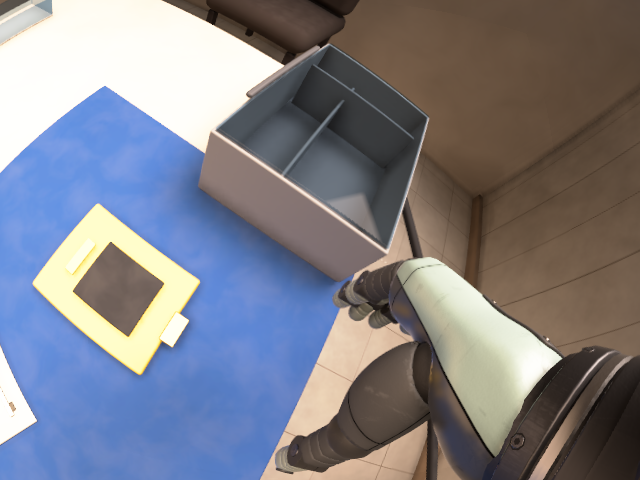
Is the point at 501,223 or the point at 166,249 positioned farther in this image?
the point at 501,223

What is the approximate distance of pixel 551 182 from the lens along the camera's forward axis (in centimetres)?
144.8

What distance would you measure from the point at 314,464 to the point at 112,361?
0.29 metres

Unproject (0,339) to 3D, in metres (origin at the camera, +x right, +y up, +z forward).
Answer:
(-0.382, -0.119, 0.206)

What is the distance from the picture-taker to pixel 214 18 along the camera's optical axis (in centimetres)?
107.3

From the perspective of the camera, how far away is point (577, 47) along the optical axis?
39.79 inches

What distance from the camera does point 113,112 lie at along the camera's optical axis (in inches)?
15.24

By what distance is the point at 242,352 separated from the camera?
1.149 ft

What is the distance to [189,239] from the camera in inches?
14.81

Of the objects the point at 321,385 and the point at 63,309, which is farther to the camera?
the point at 321,385

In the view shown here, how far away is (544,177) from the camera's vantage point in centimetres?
152.9

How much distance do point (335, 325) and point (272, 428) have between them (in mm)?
921

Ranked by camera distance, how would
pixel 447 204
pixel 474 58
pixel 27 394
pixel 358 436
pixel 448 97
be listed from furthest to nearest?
1. pixel 447 204
2. pixel 448 97
3. pixel 474 58
4. pixel 27 394
5. pixel 358 436

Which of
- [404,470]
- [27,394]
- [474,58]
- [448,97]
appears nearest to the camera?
[27,394]

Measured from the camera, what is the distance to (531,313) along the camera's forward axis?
115.2 centimetres

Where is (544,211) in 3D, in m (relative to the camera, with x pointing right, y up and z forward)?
(1.275, 0.162, 1.405)

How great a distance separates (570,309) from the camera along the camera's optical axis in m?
0.96

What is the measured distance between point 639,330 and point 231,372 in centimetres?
125.7

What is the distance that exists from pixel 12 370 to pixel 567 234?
6.136 ft

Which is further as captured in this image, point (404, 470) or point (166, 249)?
point (404, 470)

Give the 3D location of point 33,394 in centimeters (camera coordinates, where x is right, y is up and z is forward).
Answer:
(-32.9, -17.7, 20.6)

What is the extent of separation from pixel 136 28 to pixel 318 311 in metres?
0.71

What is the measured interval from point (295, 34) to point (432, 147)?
1327mm
